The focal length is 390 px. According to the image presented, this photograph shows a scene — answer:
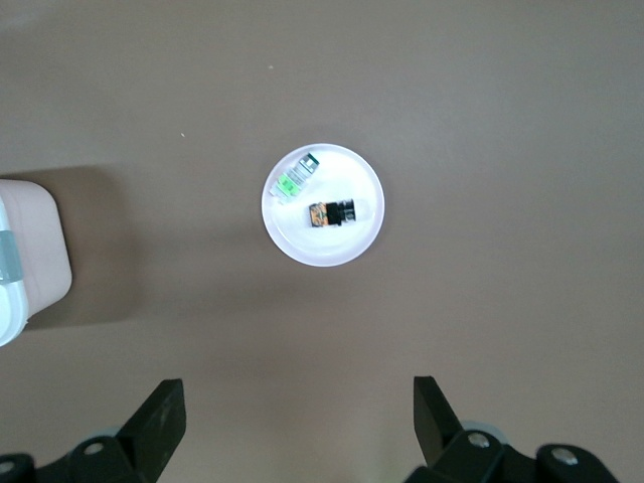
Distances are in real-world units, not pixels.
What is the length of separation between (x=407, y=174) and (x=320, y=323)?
10.78 inches

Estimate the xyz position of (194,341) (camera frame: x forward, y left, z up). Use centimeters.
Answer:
(65.0, 21.7, -16.5)

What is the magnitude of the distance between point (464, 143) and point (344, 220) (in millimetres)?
214

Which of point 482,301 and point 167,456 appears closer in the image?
point 167,456

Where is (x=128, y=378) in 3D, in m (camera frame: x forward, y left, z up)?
(0.666, 0.338, -0.234)

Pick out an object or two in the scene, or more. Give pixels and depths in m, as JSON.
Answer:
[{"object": "small pink plate", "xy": [322, 257], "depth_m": 0.611}, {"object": "white lidded box", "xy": [24, 257], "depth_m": 0.513}, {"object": "orange switch", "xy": [332, 214], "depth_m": 0.596}]

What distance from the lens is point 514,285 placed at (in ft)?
2.019

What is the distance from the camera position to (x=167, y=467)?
692 mm

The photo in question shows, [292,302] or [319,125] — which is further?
[292,302]

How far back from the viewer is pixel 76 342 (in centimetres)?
65.8

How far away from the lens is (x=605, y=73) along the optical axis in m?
0.559

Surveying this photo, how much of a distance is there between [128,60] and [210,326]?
0.430 m

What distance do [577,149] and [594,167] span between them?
0.127 ft

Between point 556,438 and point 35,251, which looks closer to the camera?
point 35,251

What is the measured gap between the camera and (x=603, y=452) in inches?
25.91

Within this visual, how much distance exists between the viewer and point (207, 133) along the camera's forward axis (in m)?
0.593

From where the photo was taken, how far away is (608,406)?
64.4 cm

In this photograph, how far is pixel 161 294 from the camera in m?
0.638
